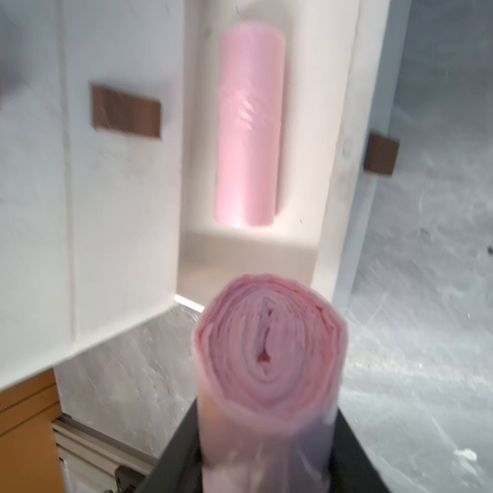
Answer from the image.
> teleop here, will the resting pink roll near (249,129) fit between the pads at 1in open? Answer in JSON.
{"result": false}
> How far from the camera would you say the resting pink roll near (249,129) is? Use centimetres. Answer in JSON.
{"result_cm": 19.9}
